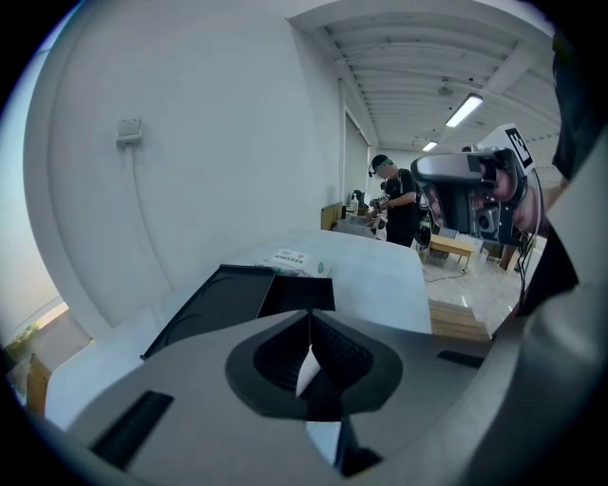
Q: Please identify which of pixel <340, 245> and pixel <332, 126> is nearest the camera.
A: Pixel <340, 245>.
Q: i need the depth for pixel <313, 184>
A: 1.23 m.
Q: Measure how far pixel <313, 184> and pixel <340, 245> are from each other.
A: 0.84 m.
Q: which one closer to camera, pixel <188, 264> or pixel <412, 137>?
A: Pixel <188, 264>.
Q: what is distance of pixel <387, 153> to the camera
A: 3.83 m.
